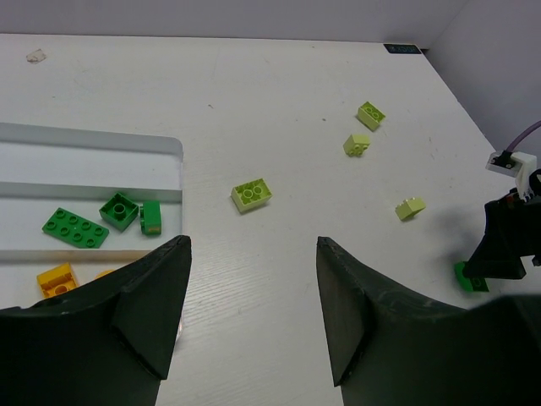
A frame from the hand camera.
<question>How far in front of the end effector tip, along its axis, is the small green brick seen at (250, 194)?
(A) 9 inches
(B) 81 inches
(C) 39 inches
(D) 18 inches</question>
<answer>A</answer>
<question>The small green brick seen at (250, 194) is to the right of the end effector, true?
(A) No
(B) Yes</question>
<answer>A</answer>
